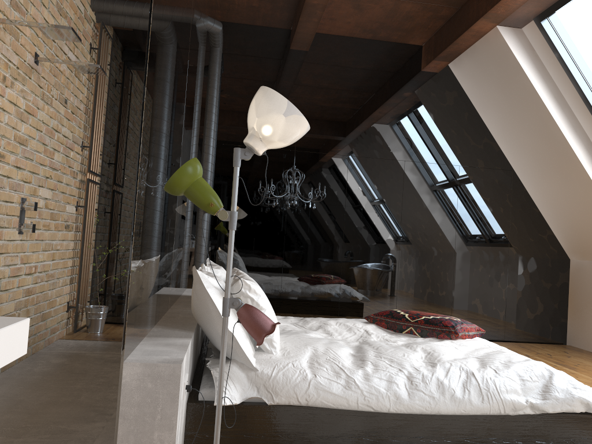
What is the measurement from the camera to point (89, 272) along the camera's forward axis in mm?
4985

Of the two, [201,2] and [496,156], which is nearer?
[201,2]

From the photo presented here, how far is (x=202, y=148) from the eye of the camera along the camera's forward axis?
17.7 feet

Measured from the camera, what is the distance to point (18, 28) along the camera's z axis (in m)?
3.22

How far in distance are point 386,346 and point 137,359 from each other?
62.4 inches

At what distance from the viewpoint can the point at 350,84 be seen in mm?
5831

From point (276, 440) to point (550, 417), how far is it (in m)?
1.39

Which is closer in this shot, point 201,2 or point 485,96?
point 201,2

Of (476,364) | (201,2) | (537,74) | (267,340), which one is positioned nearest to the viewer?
(267,340)

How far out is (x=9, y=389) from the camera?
3012mm

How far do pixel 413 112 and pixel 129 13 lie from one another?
320 centimetres

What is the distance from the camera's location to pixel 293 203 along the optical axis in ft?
18.7

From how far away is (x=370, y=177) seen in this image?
19.1 ft

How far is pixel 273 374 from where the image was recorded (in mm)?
2426

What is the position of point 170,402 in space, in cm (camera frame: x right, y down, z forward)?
(-46, 66, 187)

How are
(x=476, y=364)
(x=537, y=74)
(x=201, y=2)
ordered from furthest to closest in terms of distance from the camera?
(x=537, y=74)
(x=201, y=2)
(x=476, y=364)

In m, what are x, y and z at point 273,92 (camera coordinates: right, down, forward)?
(-0.09, -0.50, 1.97)

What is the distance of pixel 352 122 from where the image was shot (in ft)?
19.1

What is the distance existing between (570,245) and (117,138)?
5.24 meters

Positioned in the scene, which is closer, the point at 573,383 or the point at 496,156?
the point at 573,383

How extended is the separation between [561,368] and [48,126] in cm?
481

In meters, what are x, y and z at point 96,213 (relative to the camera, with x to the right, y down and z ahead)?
(-1.97, -0.09, 5.06)

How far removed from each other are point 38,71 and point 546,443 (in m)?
3.87
